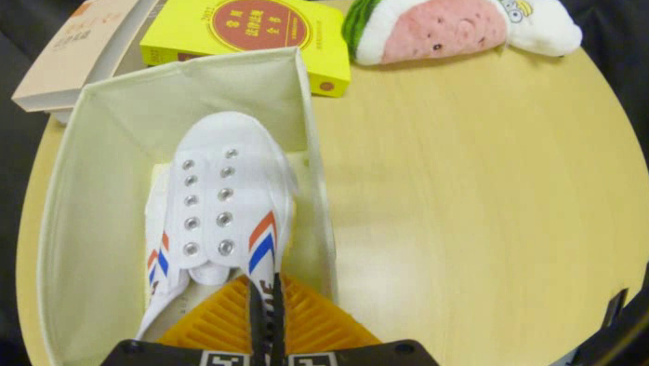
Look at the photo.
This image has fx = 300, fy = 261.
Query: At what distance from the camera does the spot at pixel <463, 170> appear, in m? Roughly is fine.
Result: 0.34
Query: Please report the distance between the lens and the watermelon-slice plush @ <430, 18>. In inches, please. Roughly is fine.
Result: 12
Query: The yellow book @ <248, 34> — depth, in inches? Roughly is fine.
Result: 12
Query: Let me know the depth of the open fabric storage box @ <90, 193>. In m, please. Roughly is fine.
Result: 0.19
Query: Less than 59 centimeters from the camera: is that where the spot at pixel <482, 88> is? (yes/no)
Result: Yes.
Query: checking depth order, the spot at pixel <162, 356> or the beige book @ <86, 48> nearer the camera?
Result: spot at pixel <162, 356>
